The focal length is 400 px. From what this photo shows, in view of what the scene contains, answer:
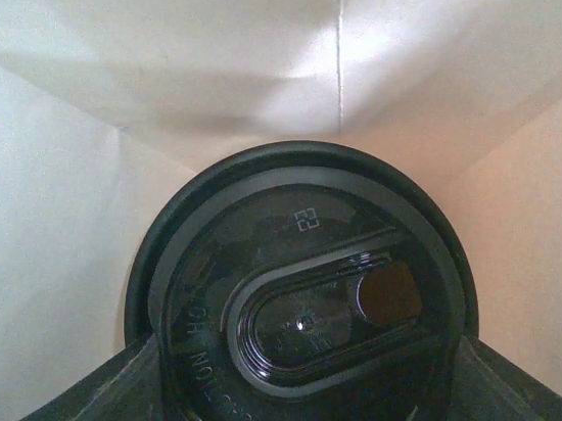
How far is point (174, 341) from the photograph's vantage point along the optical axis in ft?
0.298

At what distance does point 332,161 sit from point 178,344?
5.6 centimetres

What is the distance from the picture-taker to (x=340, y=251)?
0.305ft

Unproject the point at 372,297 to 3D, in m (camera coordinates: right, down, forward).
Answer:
(0.022, 0.021, 0.095)

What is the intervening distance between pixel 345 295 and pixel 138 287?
0.050m

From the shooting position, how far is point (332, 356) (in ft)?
0.297

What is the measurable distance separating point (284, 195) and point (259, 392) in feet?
0.149

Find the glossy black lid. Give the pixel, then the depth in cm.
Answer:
(303,312), 9.3 cm

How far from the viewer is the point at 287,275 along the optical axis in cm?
9.2

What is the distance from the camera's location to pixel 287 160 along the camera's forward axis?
0.098 metres

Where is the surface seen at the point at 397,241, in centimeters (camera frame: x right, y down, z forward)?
(2.8, 0.7, 9.4)

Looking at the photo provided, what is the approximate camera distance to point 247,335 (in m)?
0.092

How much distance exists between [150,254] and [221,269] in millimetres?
18

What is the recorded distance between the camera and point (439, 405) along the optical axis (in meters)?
0.086

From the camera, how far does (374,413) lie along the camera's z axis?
88mm
